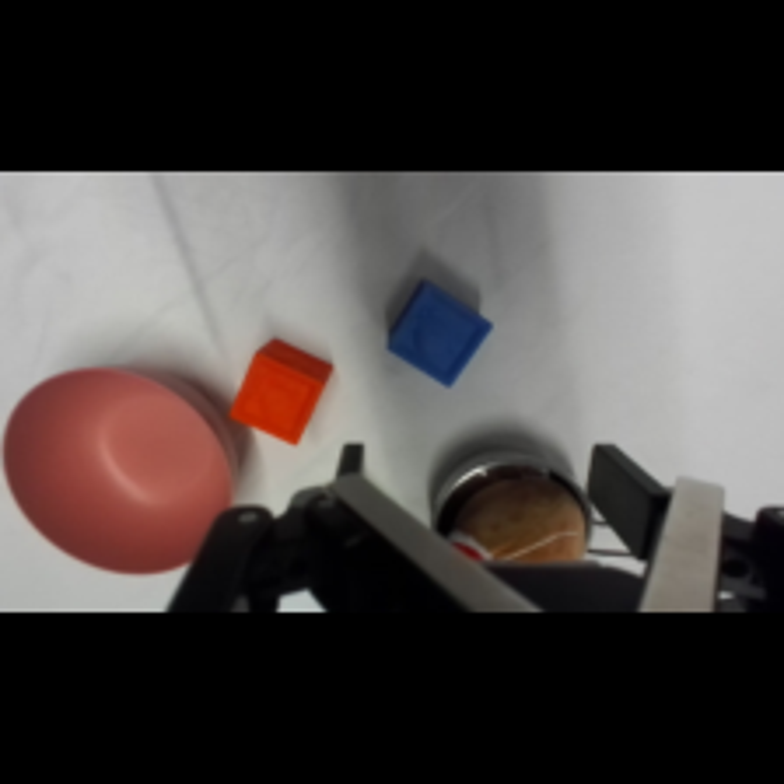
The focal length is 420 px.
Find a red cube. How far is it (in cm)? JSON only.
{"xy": [281, 386], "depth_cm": 30.9}
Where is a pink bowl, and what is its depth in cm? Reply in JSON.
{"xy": [113, 470], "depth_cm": 37.5}
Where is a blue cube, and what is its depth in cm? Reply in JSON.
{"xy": [439, 330], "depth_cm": 29.6}
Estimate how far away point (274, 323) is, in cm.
34.5
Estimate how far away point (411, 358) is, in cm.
30.1
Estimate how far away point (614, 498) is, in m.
0.135
